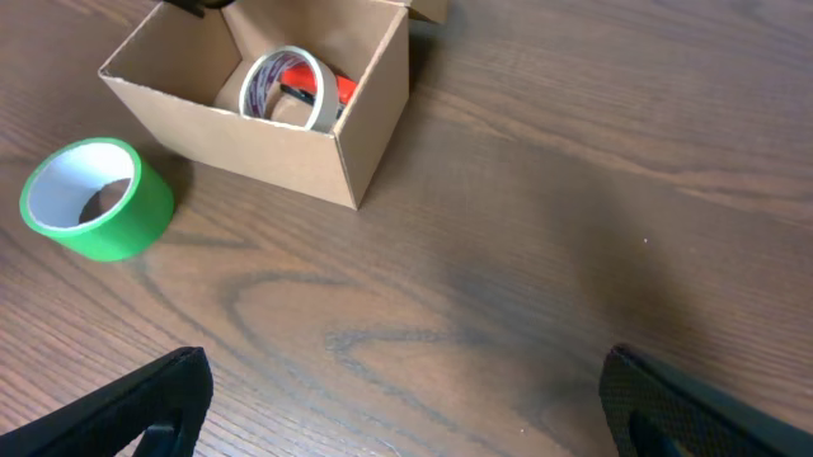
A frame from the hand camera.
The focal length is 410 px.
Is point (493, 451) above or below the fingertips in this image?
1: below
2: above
1
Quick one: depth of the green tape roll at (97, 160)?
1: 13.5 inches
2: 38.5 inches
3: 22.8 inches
1
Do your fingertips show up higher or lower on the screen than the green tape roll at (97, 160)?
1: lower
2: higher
1
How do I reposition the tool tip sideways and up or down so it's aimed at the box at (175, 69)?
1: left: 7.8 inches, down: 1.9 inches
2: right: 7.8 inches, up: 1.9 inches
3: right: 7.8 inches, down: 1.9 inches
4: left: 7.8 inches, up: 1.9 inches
4
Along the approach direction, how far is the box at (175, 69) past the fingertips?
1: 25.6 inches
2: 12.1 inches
2
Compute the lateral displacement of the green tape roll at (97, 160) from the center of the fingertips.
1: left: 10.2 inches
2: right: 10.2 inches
1
